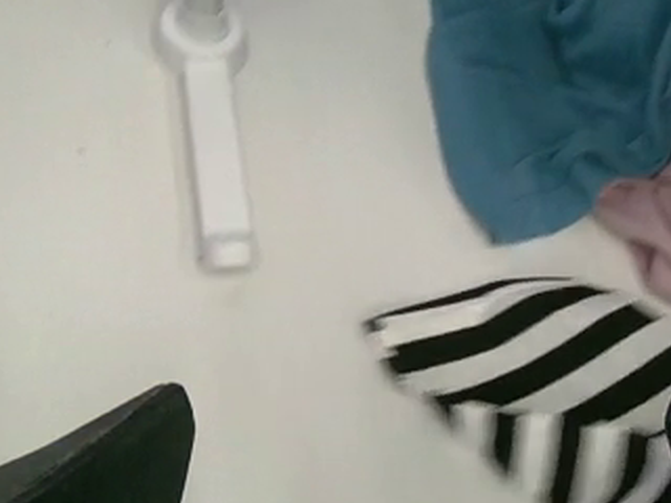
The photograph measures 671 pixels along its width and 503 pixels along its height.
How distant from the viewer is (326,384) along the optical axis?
489mm

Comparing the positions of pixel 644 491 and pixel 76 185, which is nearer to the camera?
pixel 644 491

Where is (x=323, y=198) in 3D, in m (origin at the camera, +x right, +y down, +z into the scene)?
(-0.006, -0.035, 0.557)

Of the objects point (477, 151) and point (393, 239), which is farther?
point (477, 151)

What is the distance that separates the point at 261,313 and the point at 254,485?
0.106 m

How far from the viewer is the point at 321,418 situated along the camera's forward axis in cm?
47.7

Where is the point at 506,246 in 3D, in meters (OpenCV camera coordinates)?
(0.119, -0.004, 0.559)

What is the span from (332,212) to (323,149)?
5.2 cm

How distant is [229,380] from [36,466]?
37.8 cm

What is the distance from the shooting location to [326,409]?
481 millimetres

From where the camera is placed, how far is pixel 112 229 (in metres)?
0.522

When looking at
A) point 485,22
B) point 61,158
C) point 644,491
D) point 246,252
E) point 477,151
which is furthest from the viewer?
point 485,22

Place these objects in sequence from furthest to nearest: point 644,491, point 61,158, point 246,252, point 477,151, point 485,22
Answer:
1. point 485,22
2. point 477,151
3. point 61,158
4. point 246,252
5. point 644,491

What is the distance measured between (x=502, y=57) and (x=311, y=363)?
29.8 cm

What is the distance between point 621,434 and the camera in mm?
464

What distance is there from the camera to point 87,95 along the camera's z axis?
57.1 centimetres

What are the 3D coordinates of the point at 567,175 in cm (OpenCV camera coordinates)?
(16.8, -5.6, 58.0)

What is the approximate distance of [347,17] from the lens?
645mm

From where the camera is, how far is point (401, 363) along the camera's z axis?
0.502 m

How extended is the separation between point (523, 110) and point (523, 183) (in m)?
0.069

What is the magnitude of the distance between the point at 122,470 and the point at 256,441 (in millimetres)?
354

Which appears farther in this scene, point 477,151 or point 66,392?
point 477,151

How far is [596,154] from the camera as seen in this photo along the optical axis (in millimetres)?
573
